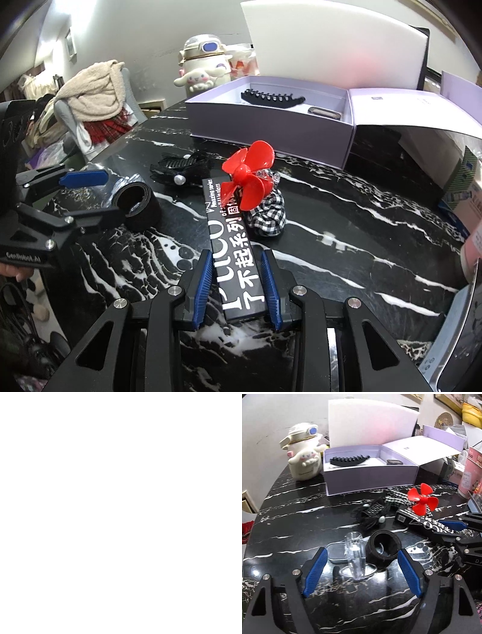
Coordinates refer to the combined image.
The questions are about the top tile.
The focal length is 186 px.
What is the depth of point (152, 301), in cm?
6.8
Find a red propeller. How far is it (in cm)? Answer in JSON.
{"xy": [250, 178], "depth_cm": 11.5}
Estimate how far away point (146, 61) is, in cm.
67.9
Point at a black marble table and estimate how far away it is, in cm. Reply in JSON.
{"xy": [346, 211], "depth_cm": 15.0}
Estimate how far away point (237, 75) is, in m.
0.394
